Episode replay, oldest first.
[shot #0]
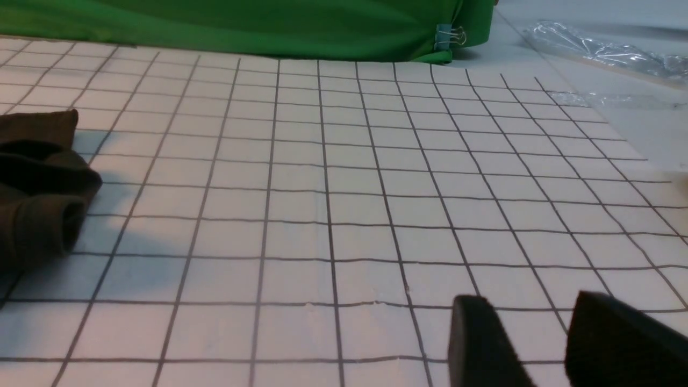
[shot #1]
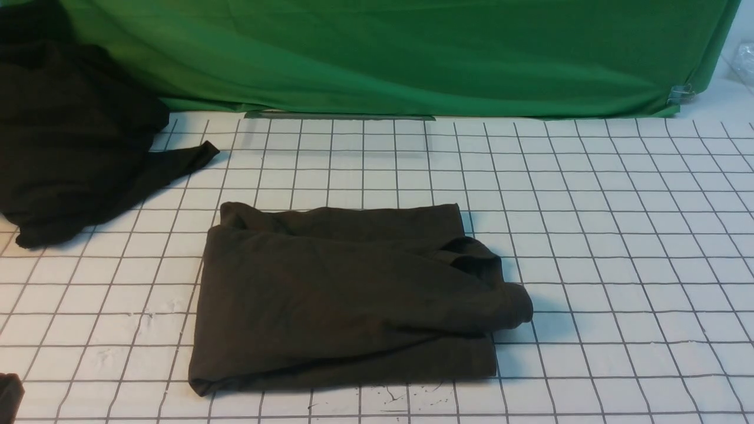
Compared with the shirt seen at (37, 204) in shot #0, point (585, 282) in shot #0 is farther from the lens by 65 millimeters.
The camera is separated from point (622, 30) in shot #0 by 844 millimeters.
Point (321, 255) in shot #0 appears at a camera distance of 342 millimeters.
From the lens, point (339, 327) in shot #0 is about 293 millimeters away.
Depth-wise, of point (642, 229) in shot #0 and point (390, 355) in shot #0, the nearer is point (390, 355) in shot #0.
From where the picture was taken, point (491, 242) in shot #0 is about 370 millimeters away.
